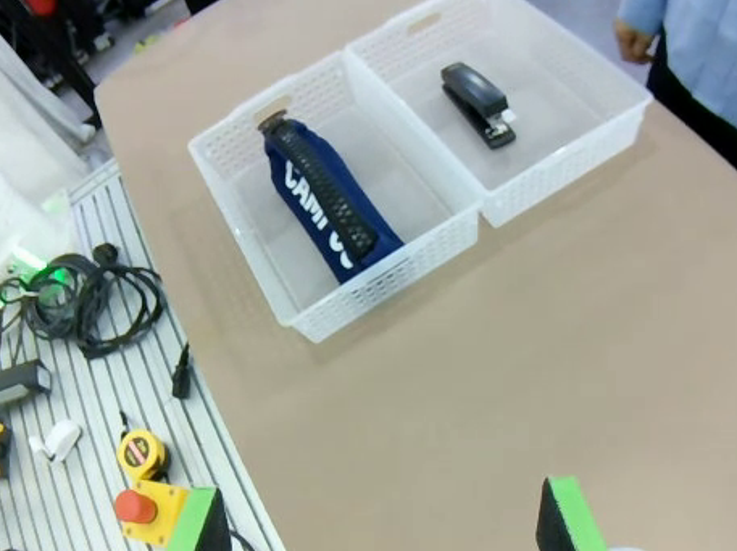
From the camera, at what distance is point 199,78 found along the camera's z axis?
84.1cm

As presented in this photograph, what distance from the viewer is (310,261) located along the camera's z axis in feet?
2.023

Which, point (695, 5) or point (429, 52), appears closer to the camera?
point (695, 5)

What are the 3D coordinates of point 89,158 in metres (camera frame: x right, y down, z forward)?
(-1.177, -0.514, 2.269)

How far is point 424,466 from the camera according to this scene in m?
0.486

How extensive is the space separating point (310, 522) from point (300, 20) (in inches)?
28.11

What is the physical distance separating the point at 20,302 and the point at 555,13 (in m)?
2.067

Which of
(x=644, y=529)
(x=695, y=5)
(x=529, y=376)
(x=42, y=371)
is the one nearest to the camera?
(x=644, y=529)

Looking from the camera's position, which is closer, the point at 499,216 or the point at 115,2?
the point at 499,216

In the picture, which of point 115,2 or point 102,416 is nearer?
point 102,416

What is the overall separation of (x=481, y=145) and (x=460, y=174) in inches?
4.92

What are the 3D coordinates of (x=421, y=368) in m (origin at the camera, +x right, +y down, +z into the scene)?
(0.049, 0.084, 0.530)

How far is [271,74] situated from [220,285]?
33.7 cm

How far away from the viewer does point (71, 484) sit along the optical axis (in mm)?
717

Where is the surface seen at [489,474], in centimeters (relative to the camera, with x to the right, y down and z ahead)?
(10.2, 16.7, 46.8)

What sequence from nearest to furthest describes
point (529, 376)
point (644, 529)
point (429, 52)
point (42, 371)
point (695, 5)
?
point (644, 529)
point (529, 376)
point (695, 5)
point (429, 52)
point (42, 371)

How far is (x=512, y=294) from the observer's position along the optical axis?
54.2 centimetres

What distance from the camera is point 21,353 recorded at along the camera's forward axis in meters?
0.850

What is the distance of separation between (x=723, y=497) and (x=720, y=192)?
31.2cm

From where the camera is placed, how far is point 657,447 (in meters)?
0.440

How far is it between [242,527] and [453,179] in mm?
463

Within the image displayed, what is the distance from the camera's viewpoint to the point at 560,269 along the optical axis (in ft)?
1.776

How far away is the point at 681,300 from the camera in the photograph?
19.46 inches
